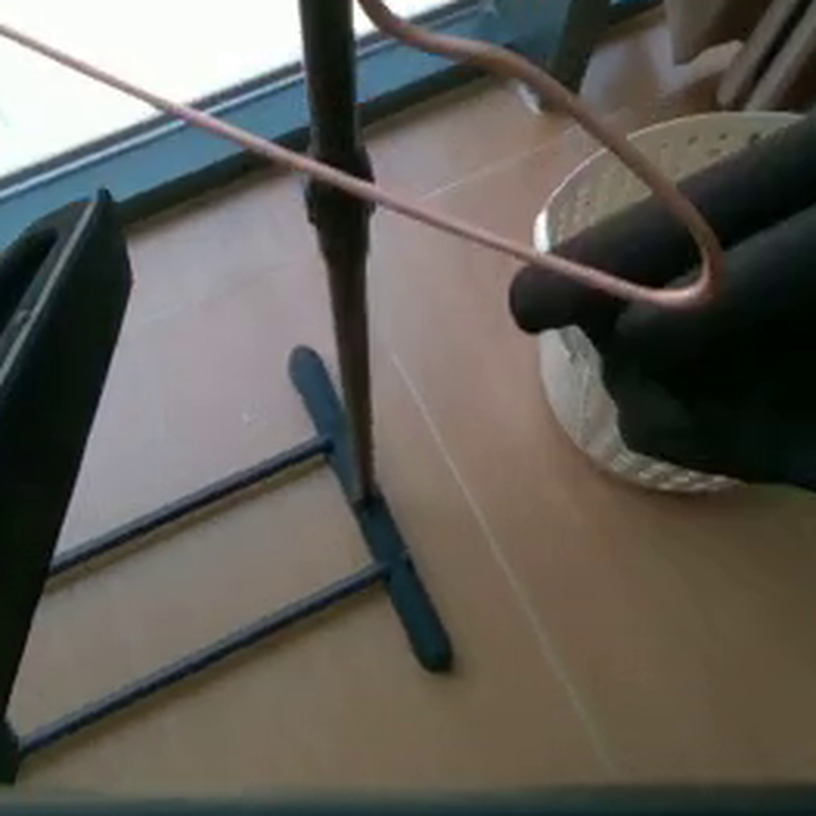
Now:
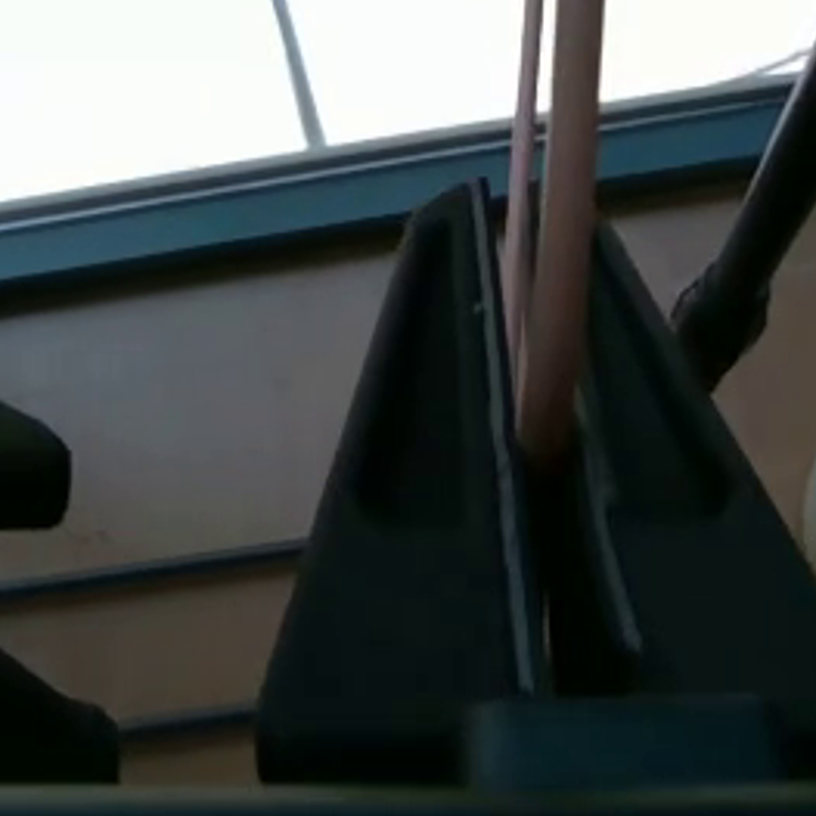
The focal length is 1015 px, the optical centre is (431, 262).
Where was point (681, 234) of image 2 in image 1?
[382, 164]
